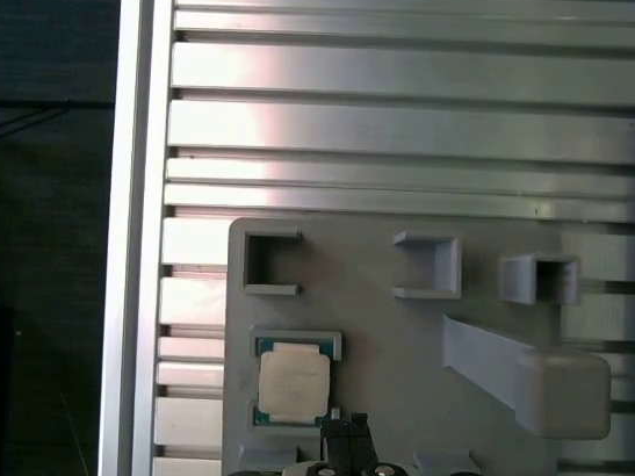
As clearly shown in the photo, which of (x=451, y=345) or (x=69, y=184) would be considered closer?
(x=451, y=345)

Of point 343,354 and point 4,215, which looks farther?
point 4,215

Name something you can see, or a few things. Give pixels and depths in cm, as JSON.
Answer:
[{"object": "cpu", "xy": [294, 381], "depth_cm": 27.9}, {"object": "holder", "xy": [413, 346], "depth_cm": 29.6}]

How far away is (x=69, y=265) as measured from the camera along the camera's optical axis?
116.6 cm

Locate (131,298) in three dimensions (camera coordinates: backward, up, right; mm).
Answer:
(-308, -41, -125)

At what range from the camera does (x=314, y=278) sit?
299 millimetres

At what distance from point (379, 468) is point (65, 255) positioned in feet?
4.088

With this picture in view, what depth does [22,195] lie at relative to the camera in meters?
1.184

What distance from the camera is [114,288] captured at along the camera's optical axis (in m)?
0.306

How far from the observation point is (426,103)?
31.5 centimetres

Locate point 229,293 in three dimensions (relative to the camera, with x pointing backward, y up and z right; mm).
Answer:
(-299, -36, -57)

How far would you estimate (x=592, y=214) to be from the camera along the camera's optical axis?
0.308 m

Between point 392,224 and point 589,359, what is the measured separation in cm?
15.9

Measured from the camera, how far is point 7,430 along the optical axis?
1.125 m

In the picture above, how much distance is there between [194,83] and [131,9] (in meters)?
0.067

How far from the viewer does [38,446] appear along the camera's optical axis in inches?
44.11

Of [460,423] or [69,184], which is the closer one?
[460,423]

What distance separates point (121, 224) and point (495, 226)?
248mm
